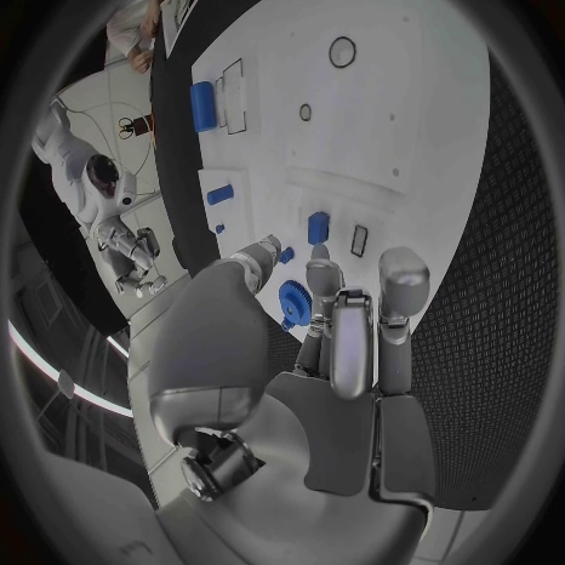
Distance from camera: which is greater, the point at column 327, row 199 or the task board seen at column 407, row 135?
the point at column 327, row 199
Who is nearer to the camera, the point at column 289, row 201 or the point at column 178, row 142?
the point at column 289, row 201
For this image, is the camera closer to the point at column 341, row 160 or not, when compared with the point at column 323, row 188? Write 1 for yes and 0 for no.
1
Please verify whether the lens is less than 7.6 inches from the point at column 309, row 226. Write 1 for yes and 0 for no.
1
